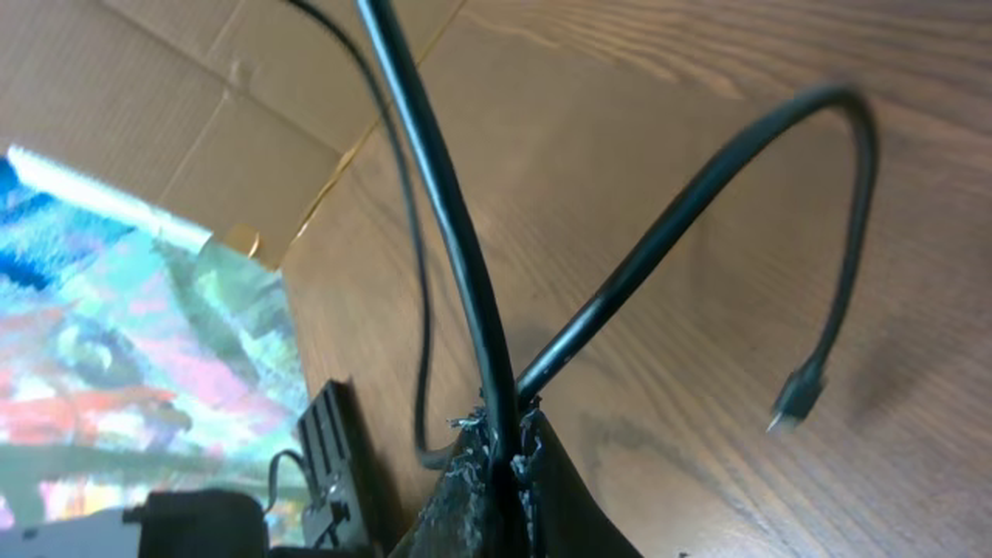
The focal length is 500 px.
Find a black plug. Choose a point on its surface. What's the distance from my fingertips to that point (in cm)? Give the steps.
Where the fingertips would meet: at (490, 461), depth ≈ 9.5 cm
Black plug: at (800, 392), depth ≈ 23.0 cm
Ahead = object depth − fingertip depth = 23.0 − 9.5 = 13.5 cm
Right of the fingertips ≈ 14.3 cm
Down from the fingertips ≈ 1.9 cm
Total distance = √(ahead² + right² + down²) = √(13.5² + 14.3² + 1.9²) = 19.8 cm
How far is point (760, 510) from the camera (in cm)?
22.3
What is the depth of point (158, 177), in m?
0.672
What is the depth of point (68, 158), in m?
0.621
